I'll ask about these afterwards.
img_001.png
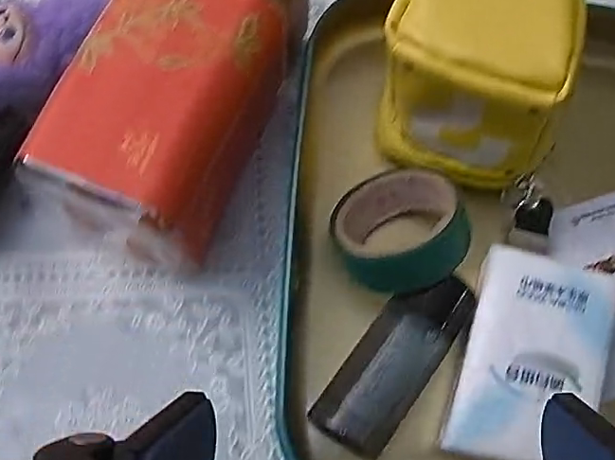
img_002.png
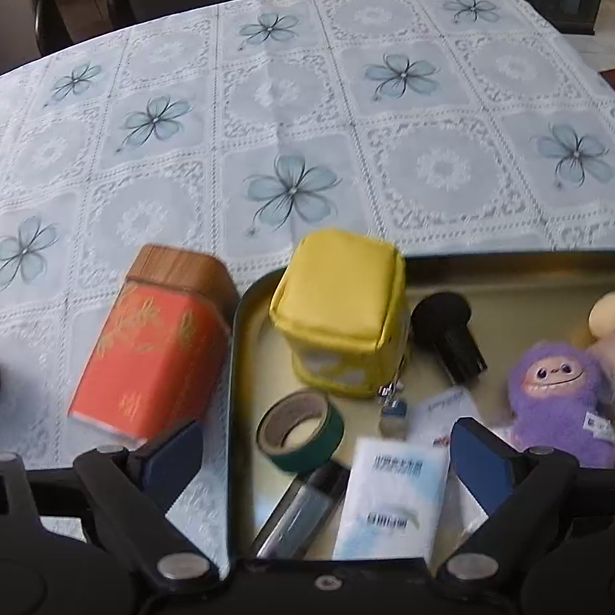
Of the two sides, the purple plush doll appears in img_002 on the right.
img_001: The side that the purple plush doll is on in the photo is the left.
